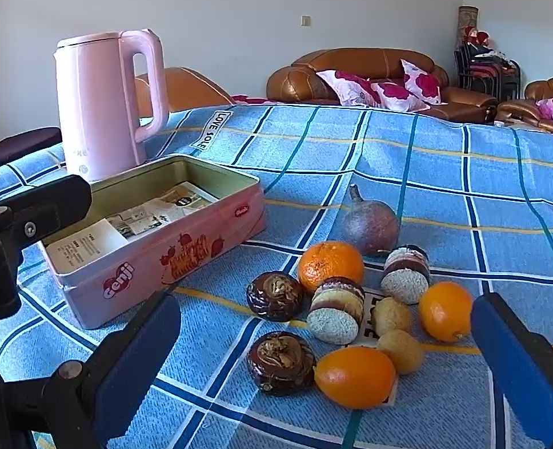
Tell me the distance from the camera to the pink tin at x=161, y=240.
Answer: Around 25.1cm.
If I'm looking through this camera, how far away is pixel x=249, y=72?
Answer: Pixel x=249, y=72 sits about 251.5cm away.
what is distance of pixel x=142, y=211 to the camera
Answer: Its depth is about 37.5cm.
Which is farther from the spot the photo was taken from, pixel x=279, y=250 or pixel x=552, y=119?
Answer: That would be pixel x=552, y=119.
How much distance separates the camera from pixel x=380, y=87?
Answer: Roughly 247.9cm from the viewpoint.
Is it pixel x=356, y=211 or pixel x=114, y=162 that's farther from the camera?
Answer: Pixel x=114, y=162 is further.
